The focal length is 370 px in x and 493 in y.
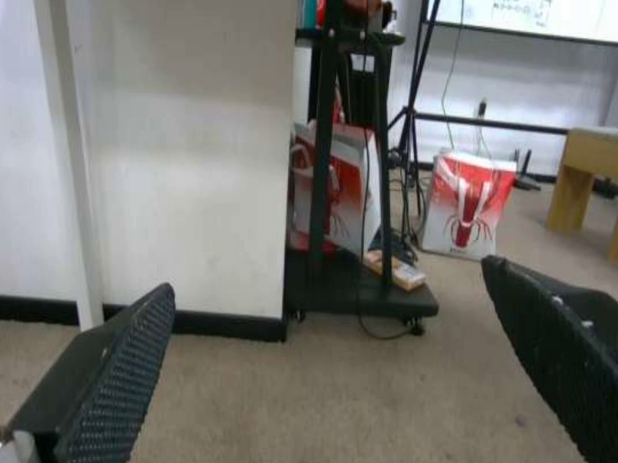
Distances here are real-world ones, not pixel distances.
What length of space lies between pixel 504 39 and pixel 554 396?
10.384 feet

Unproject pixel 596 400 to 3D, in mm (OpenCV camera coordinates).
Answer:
(60, 27, 78)

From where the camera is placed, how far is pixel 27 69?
0.74 meters

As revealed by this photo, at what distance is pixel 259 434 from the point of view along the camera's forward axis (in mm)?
684

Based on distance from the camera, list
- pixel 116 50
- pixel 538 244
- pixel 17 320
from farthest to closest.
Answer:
pixel 538 244 > pixel 17 320 > pixel 116 50

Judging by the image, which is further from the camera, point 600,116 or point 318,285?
point 600,116

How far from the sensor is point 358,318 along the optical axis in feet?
3.43

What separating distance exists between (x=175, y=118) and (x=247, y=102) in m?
0.16

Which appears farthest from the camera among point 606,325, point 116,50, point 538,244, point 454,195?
point 538,244

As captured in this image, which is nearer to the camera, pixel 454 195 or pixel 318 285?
pixel 318 285

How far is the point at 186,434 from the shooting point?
66.7 cm

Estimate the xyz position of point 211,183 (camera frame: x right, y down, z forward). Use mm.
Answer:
(-215, -78, 820)

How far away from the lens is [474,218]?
143.1 centimetres

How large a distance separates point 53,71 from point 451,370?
3.202 ft

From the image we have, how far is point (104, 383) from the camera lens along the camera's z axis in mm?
76

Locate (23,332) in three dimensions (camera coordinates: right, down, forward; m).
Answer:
(-0.682, 0.181, 0.847)

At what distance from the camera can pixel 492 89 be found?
283.8 cm

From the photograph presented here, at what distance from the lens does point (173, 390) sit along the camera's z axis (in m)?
0.75

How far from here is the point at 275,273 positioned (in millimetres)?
882

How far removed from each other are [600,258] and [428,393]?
4.444ft

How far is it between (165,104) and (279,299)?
0.42 metres

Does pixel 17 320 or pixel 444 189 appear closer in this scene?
pixel 17 320

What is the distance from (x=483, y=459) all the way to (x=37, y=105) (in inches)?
41.07
